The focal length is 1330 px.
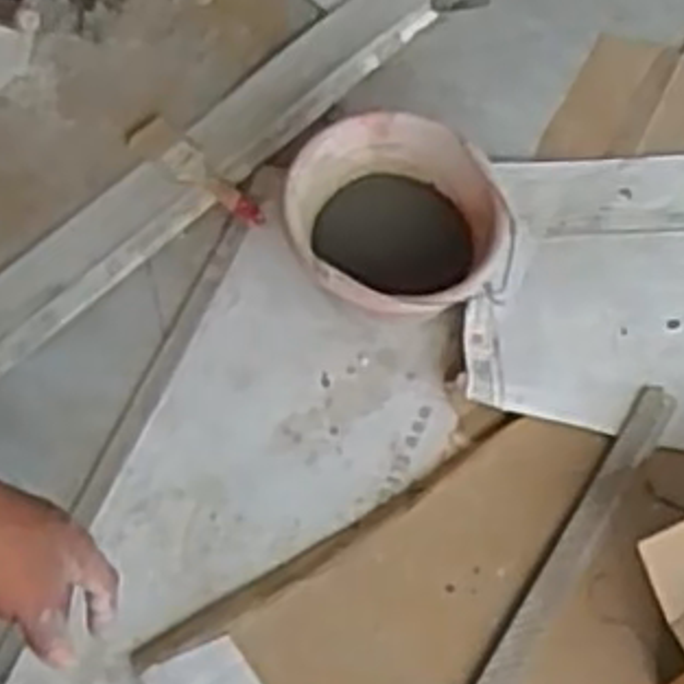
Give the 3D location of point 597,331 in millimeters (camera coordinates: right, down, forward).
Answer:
(304, -12, 1575)

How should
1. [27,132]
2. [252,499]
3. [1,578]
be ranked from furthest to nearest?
1. [27,132]
2. [252,499]
3. [1,578]

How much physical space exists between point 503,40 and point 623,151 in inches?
8.45

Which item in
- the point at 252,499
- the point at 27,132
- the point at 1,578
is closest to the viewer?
the point at 1,578

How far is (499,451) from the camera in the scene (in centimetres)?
151.5

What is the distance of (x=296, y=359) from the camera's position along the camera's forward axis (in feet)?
5.196

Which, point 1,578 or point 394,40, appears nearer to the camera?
point 1,578

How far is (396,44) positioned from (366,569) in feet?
2.319

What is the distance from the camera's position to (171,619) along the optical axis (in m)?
1.428

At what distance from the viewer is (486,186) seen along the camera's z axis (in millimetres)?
1529

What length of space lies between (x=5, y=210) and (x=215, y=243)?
271 millimetres

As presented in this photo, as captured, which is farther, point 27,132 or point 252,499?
point 27,132

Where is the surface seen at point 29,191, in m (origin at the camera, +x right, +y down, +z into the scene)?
(-0.391, -0.188, 1.692)

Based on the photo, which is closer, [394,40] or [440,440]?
[440,440]

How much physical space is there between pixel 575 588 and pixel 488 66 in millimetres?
697

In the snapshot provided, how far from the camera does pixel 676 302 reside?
1.601m

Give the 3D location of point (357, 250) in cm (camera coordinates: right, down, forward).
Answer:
(1.9, -11.0, 161.6)

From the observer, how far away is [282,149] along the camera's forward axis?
1.669 metres

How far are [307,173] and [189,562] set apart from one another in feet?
1.545

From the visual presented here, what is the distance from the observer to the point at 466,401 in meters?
1.538

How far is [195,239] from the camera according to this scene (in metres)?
1.640

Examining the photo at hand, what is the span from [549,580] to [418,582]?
0.145 meters

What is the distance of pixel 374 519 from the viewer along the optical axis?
1.484 meters
